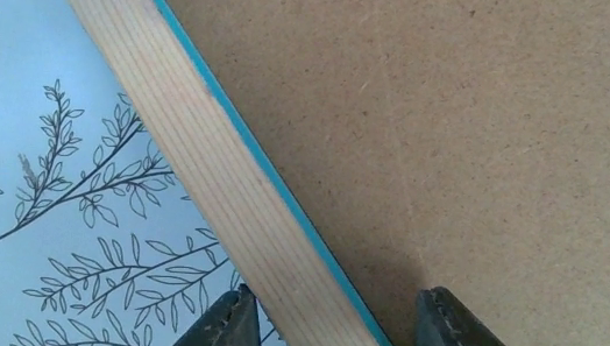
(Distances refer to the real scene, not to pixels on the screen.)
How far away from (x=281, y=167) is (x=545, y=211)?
55 millimetres

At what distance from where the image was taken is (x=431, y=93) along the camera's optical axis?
0.10 meters

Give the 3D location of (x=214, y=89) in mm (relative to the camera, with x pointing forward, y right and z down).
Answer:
(97, -17, -16)

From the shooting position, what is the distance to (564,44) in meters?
0.10

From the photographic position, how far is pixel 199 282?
0.12m

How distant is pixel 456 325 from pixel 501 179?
0.04 metres

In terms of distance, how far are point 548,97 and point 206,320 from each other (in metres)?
0.08

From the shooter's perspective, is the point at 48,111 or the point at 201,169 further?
the point at 48,111

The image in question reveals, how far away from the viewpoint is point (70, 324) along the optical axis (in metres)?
0.12

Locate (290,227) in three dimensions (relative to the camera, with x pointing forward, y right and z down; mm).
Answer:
(94, -3, 10)

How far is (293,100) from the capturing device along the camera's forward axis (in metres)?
0.11

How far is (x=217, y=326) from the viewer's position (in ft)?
0.26

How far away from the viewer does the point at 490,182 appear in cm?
10.1

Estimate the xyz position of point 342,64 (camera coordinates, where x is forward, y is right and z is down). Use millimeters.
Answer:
(105, 8, -23)

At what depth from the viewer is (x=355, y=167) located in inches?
4.15

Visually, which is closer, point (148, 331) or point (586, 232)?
point (586, 232)

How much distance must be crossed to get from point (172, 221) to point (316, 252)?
39 mm

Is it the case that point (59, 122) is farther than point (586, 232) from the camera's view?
Yes

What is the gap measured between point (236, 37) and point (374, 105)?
0.108 feet

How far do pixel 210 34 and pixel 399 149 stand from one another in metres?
0.05

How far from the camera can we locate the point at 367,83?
0.10 meters
